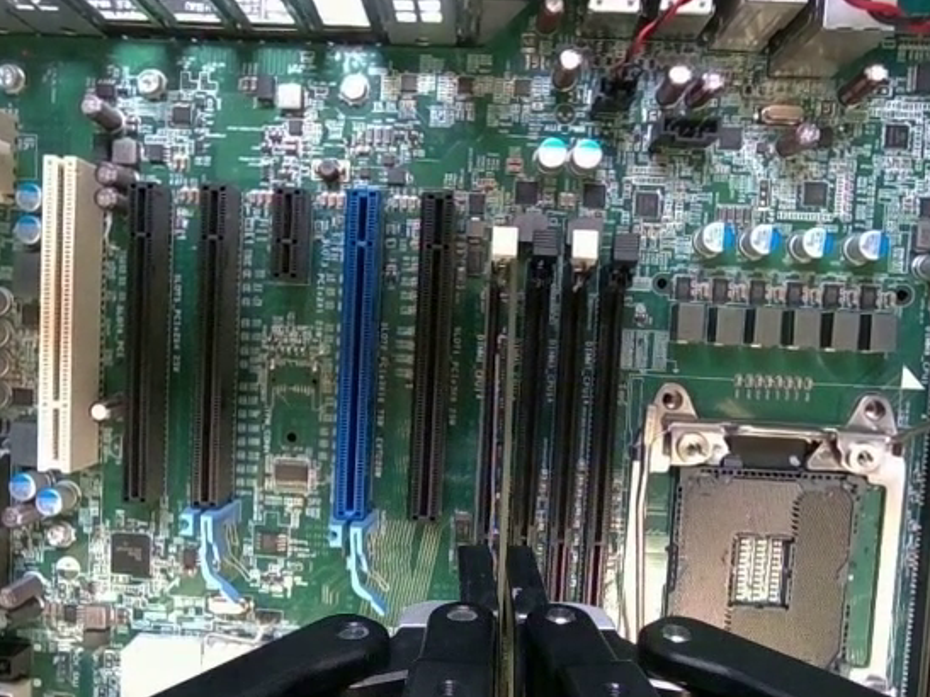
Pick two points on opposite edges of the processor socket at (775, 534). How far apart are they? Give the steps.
Actual size ≈ 7.6 cm
Edge pixels: (631, 525), (901, 543)
Apparent size = √((901 - 631)² + (543 - 525)²) = 271 px
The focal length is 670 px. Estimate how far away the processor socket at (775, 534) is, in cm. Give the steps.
Distance = focal length · actual size / apparent size = 670 · 7.6 / 271 = 18.8 cm
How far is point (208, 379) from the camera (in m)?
0.18
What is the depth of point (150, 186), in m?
0.18
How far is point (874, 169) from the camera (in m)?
0.18
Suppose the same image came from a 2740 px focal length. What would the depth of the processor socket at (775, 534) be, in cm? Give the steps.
Distance = focal length · actual size / apparent size = 2740 · 7.6 / 271 = 76.8 cm
